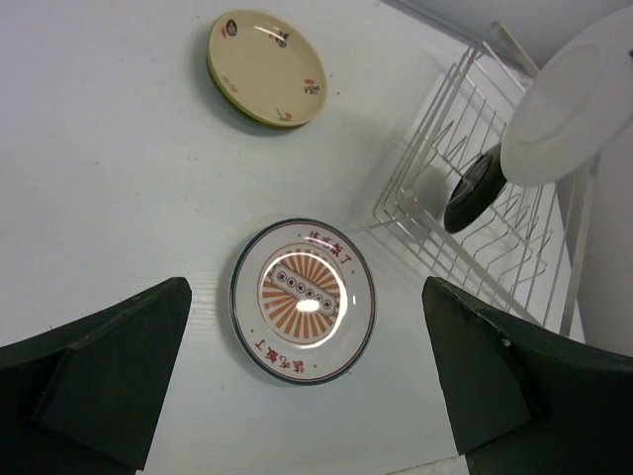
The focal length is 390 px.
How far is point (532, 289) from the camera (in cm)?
64.8
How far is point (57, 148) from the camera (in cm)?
34.4
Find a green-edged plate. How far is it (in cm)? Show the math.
Position in the image: (224, 95)
Opposite edges: (215, 19), (314, 118)
Apparent size = √((314 - 215)² + (118 - 19)²) = 140 px
Real size ≈ 14.9 cm
Depth = focal length · real size / apparent size = 390 · 14.9 / 140 = 41.5 cm
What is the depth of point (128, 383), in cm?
10.2
